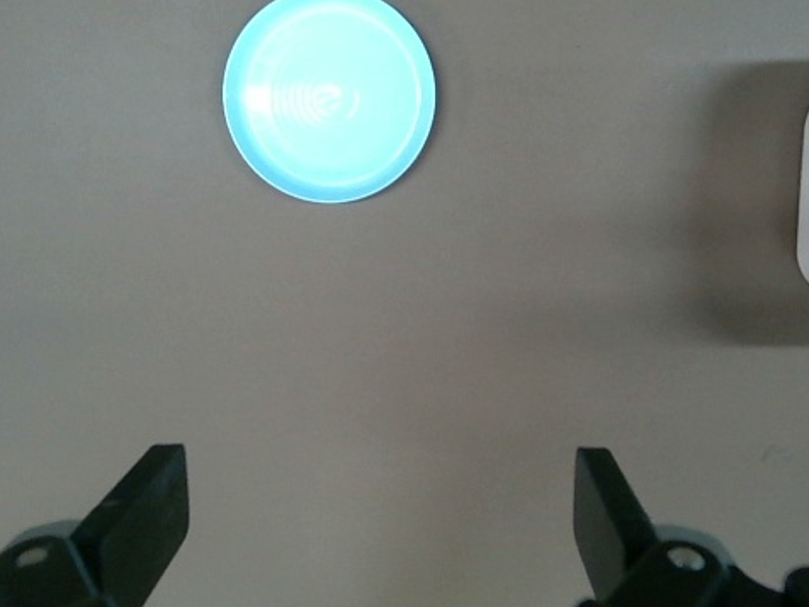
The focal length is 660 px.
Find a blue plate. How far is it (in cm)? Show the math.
Position in the image: (327, 75)
Edge pixels: (223, 94), (434, 94)
Span in the image = 434 - 223 = 211 px
Real span ≈ 18.6 cm
Distance from the camera = focal length × real span / span in the image = 660 × 18.6 / 211 = 58.2 cm
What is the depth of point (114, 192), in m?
0.606
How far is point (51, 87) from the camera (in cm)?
59.5
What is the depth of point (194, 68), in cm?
59.1
